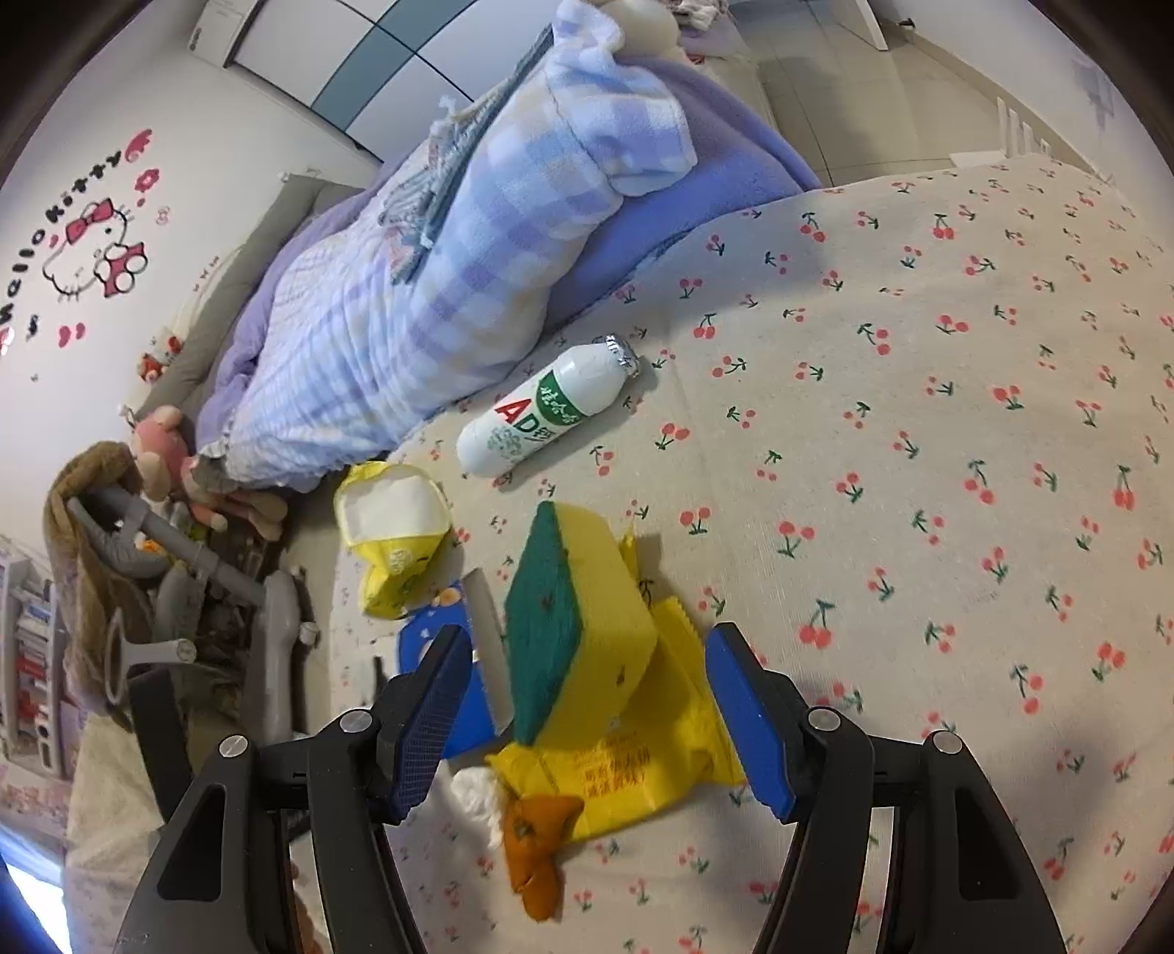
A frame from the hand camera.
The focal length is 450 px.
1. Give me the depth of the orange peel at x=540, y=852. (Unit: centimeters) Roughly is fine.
15 cm
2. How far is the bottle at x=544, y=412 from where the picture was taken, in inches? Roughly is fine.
9 in
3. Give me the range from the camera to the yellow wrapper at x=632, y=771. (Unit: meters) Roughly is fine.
0.16 m
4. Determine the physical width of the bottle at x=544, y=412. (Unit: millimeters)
35 mm
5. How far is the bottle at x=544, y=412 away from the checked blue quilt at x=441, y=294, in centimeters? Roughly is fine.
10 cm
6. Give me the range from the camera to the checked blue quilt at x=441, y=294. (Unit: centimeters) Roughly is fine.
23 cm
